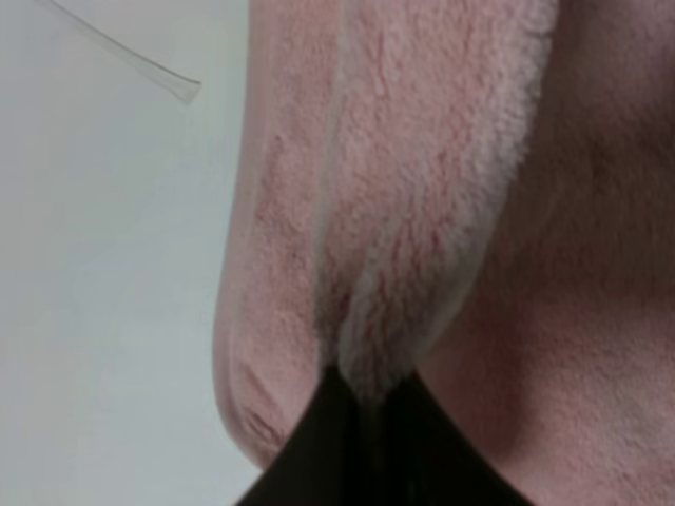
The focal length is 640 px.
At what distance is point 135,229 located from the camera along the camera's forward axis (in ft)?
0.742

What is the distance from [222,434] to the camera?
224 millimetres

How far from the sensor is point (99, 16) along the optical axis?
0.221 metres

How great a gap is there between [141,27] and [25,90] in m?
0.054

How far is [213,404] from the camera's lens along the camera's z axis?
22.4 cm

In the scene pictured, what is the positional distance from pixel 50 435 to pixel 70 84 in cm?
13.2

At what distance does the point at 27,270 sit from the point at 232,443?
102 millimetres

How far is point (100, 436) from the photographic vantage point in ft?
0.791

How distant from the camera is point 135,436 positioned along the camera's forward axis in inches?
9.29

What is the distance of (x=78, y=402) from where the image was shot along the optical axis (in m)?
0.243

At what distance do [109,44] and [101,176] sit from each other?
0.045 m

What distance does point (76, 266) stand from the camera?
236mm

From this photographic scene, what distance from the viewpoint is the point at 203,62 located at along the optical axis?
21.0 centimetres

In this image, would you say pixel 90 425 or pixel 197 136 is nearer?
pixel 197 136

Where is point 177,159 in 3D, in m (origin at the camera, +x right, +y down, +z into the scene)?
(-0.054, -0.031, 0.218)

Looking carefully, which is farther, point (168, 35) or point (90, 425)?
point (90, 425)

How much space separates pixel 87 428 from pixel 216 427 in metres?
0.055

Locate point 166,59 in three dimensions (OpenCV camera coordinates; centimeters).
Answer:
(-5.7, -6.4, 21.5)

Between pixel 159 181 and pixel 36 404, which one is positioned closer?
pixel 159 181

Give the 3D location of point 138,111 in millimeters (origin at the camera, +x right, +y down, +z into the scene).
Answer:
(-67, -48, 221)
